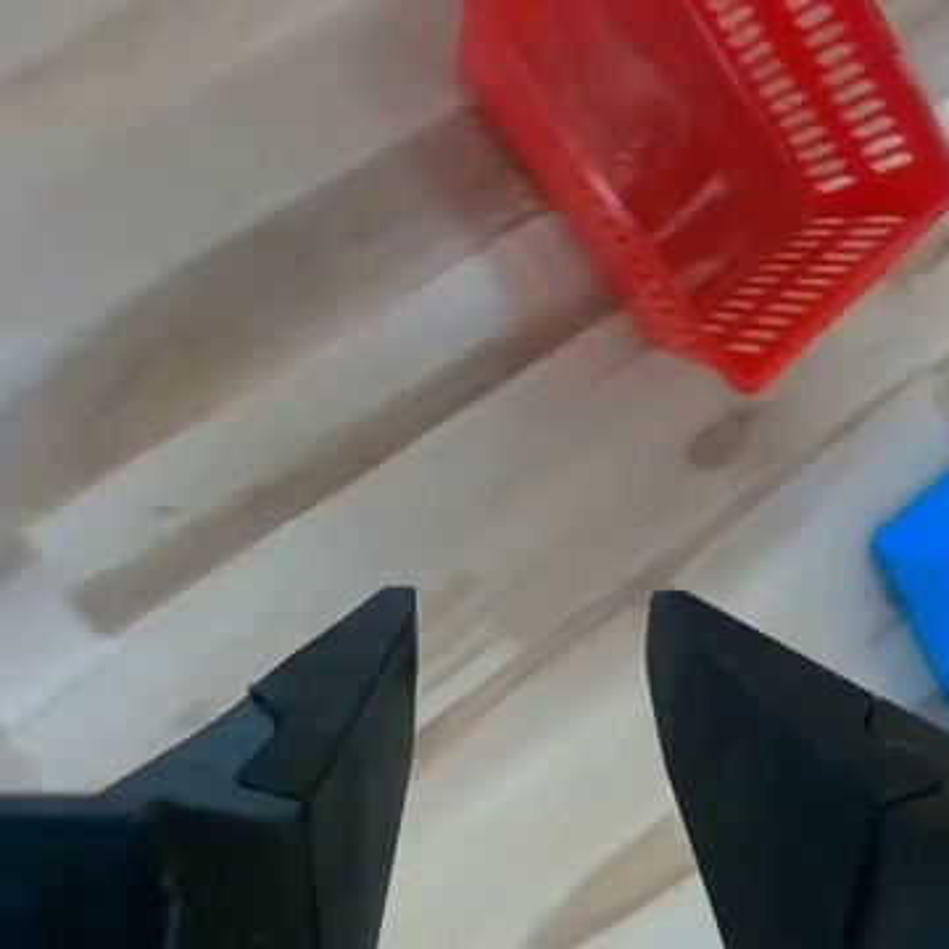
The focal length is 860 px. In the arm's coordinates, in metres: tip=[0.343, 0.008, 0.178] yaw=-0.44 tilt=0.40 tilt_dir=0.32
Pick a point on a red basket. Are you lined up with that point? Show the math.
Red basket: pixel (715, 180)
Going straight down, the gripper lands at: (334, 498)
Offset right in the image ≈ 0.146 m
Offset up in the image ≈ 0.119 m
Image right, in the arm's axes = (cos(yaw), sin(yaw)) = (cos(-0.44), sin(-0.44)) = (0.905, -0.426)
Image up, in the arm's axes = (-sin(yaw), cos(yaw)) = (0.426, 0.905)
Move = offset right · image right + offset up · image up = 0.146 · (0.905, -0.426) + 0.119 · (0.426, 0.905) = (0.183, 0.045) m
Goal = tip + move = (0.343, 0.008) + (0.183, 0.045) = (0.526, 0.053) m
Distance to move = √(0.183² + 0.045²) = 0.188 m
Lined up (within 0.02 m)? 0.188 ≥ 0.02, so no
